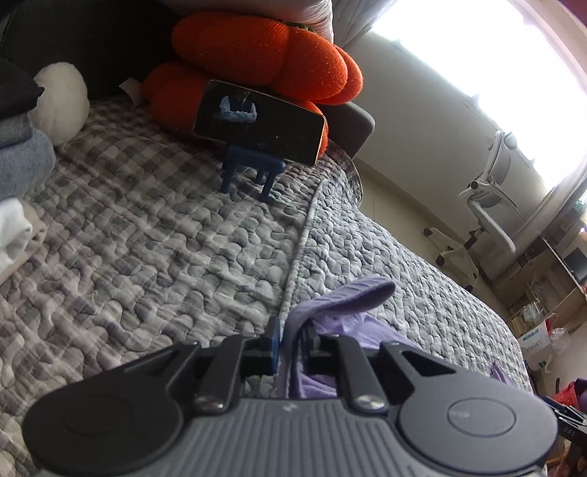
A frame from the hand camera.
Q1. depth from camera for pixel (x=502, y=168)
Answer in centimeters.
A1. 144.2cm

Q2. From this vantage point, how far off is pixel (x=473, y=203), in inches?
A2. 56.9in

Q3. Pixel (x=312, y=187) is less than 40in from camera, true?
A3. Yes

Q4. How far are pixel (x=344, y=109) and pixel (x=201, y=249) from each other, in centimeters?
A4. 52.5cm

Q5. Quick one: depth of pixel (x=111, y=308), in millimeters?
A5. 169mm

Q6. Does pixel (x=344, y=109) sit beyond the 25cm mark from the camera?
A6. Yes

